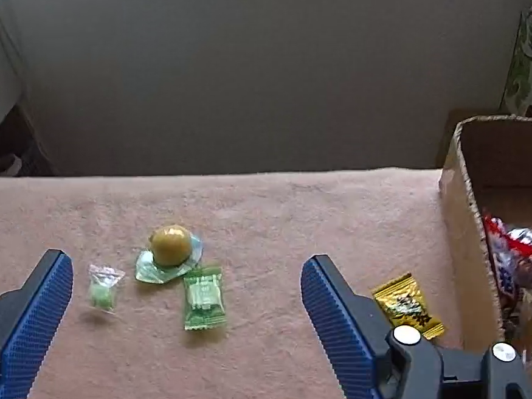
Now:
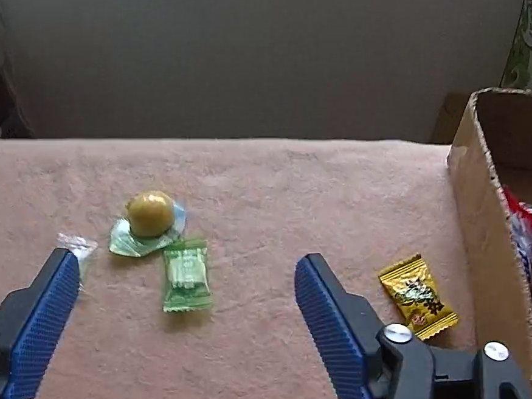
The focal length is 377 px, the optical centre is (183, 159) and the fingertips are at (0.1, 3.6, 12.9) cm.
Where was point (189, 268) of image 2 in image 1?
[206, 292]
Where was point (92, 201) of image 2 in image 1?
[118, 234]
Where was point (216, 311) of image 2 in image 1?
[230, 328]
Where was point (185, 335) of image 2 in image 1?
[203, 350]
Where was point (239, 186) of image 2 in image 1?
[248, 218]
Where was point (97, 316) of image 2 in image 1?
[126, 335]
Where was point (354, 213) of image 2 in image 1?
[352, 238]
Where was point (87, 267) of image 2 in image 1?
[116, 293]
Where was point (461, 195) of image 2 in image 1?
[449, 217]
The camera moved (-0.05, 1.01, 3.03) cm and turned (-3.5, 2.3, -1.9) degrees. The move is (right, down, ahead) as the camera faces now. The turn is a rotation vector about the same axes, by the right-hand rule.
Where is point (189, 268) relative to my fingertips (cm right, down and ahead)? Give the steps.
In image 1: (206, 292)
Lens distortion: small
With the camera's turn undone = (206, 292) rotated by (3.5, -2.3, 1.9) degrees = (187, 267)
Parallax in x = 187 − 189 = -2 px, too small to triangulate
Estimated depth ≈ 19.5 cm
Right of the camera ≈ 0.3 cm
Down from the camera ≈ 5.8 cm
Offset = (right, down, depth) − fingertips = (0.3, 5.8, 19.5) − (0.1, 3.6, 12.9) = (0.2, 2.2, 6.6) cm
Between the fingers? no
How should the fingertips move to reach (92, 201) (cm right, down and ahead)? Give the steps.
In image 1: (118, 234)
Lens distortion: small
With the camera's turn undone = (118, 234) rotated by (3.5, -2.3, 1.9) degrees = (101, 208)
Parallax in x = 101 − 92 = 9 px, too small to triangulate
Estimated depth ≈ 24.6 cm
Right of the camera ≈ -6.1 cm
Down from the camera ≈ 2.7 cm
Offset = (right, down, depth) − fingertips = (-6.1, 2.7, 24.6) − (0.1, 3.6, 12.9) = (-6.2, -0.9, 11.7) cm
Between the fingers? no
